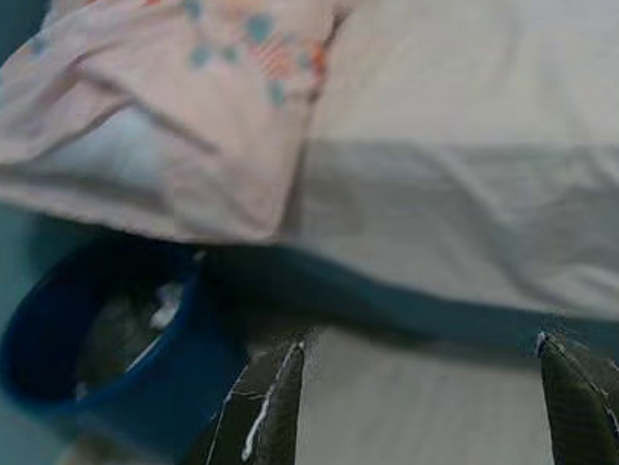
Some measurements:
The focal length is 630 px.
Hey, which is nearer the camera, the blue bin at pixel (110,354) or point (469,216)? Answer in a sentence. Of the blue bin at pixel (110,354) and point (469,216), the lower depth value goes to point (469,216).
